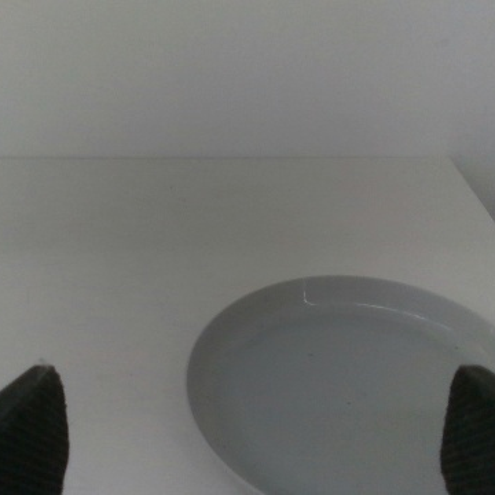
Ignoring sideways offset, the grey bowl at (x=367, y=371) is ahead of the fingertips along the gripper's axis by 21.2 centimeters.
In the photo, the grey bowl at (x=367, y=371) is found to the right of the gripper.
